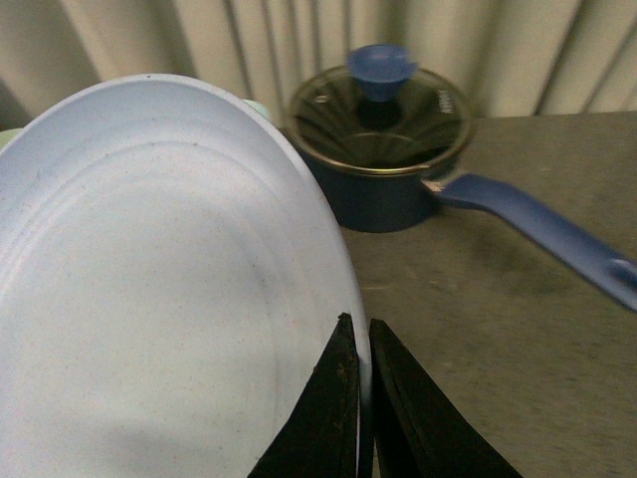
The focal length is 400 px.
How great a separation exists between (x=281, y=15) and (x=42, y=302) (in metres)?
0.34

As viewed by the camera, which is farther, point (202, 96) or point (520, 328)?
point (520, 328)

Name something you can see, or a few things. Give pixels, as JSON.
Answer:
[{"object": "pot", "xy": [383, 160]}]

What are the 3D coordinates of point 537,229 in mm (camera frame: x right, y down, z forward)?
(147, -10, 265)

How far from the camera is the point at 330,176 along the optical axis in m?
0.34

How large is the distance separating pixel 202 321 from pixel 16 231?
0.351 feet

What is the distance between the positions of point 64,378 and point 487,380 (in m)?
0.27

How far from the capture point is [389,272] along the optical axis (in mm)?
358

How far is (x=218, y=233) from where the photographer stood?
13.8cm

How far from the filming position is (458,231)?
38.2 cm

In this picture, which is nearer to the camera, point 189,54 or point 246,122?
point 246,122

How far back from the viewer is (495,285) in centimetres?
34.5

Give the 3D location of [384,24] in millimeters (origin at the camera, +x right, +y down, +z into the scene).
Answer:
(71, -236, 423)

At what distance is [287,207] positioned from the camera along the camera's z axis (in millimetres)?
121

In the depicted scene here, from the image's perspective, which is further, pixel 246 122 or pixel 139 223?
pixel 139 223

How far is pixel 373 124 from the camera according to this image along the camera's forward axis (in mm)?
349

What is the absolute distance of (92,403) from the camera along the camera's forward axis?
0.14 m

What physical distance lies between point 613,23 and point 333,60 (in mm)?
291
